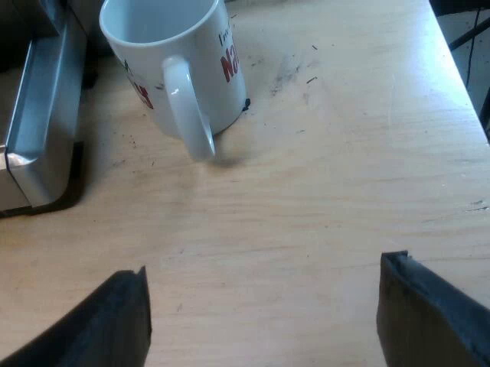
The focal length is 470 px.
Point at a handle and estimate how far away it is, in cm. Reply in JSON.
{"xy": [190, 111], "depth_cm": 28.4}
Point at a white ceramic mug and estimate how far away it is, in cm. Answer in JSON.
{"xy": [164, 64], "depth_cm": 29.5}
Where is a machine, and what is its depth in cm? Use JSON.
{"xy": [37, 121], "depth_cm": 33.1}
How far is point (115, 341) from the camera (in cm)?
9.4
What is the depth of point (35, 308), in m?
0.312
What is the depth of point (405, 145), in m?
0.328
